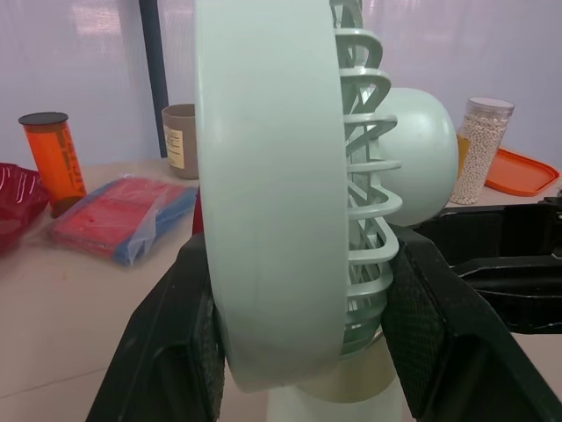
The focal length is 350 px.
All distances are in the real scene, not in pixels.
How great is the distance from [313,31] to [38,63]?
679 mm

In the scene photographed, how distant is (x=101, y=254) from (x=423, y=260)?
0.36 meters

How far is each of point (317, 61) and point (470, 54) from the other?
97.7 centimetres

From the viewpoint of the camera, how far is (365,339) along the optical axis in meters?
0.08

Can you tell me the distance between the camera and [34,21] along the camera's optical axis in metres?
0.54

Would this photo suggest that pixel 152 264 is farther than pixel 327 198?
Yes

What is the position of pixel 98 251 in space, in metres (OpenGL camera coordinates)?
(-0.190, -0.042, -0.355)

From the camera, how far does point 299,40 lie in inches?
2.42

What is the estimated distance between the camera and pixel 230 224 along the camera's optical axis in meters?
0.06

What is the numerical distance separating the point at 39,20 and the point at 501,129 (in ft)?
2.32

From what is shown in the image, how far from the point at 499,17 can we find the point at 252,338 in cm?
105.0

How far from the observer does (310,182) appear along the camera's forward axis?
0.06m

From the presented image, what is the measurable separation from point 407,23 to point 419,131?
79.8 centimetres

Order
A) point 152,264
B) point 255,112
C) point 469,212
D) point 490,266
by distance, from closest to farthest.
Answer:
point 255,112 → point 490,266 → point 469,212 → point 152,264

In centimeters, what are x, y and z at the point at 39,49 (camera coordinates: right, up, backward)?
(-39.5, 26.2, -55.6)

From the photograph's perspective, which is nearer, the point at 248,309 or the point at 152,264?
the point at 248,309

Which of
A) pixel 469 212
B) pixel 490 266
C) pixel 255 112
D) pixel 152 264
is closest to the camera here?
pixel 255 112

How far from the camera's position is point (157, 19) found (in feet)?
1.90

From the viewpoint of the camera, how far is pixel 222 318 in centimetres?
6.4

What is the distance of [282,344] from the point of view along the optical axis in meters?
0.07

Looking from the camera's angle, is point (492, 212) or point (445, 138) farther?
point (492, 212)

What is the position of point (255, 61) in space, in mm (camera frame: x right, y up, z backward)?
(-5, 26, -60)

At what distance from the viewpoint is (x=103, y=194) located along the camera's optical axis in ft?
1.36
